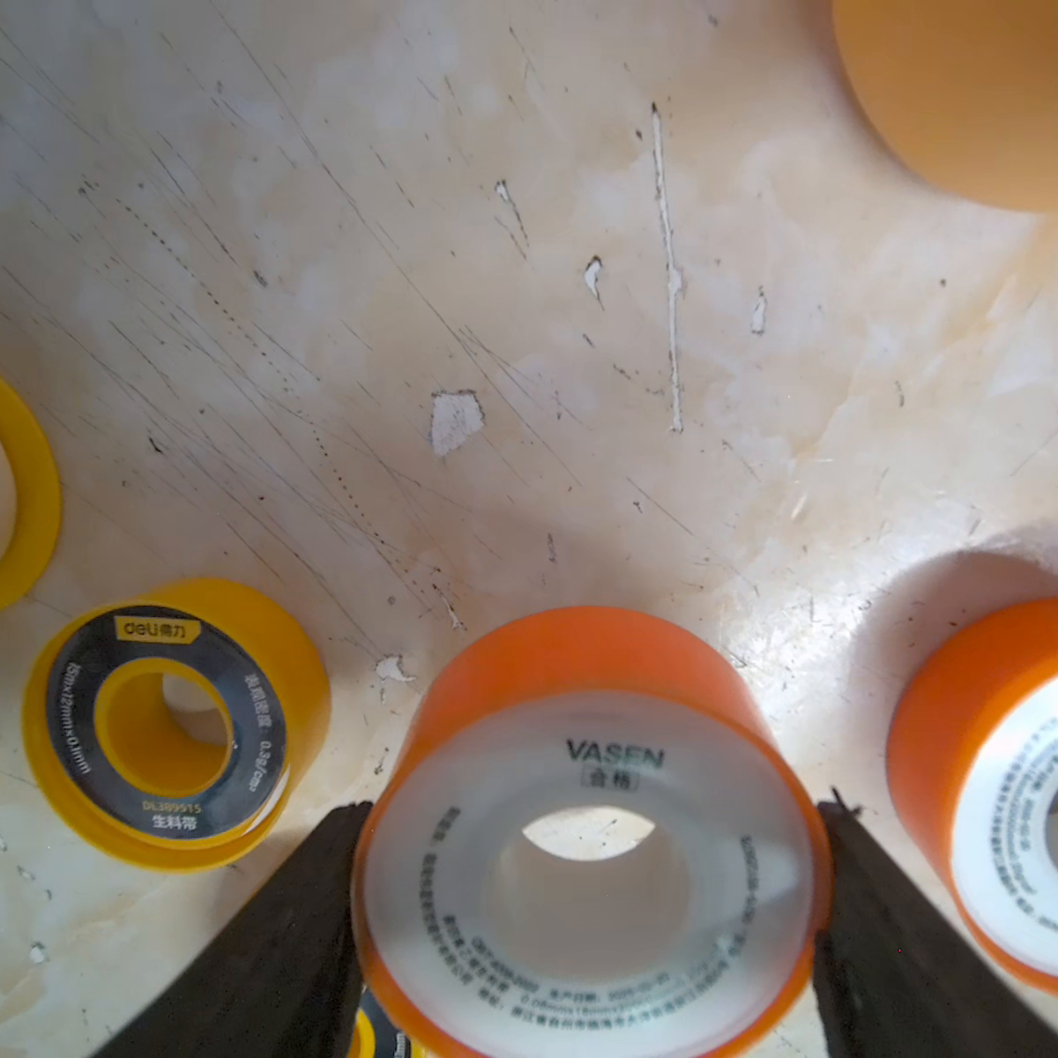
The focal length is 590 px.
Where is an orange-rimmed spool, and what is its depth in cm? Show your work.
Position in the image: (487, 927)
Opposite edges: (363, 832), (823, 832)
Size in the image = 823 - 363 = 460 px
Physical size: about 6.3 cm
Depth = focal length * physical size / size in the image = 590 * 6.3 / 460 = 8.1 cm
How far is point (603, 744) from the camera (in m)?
0.078
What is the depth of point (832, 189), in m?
0.114
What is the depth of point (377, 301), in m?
0.119
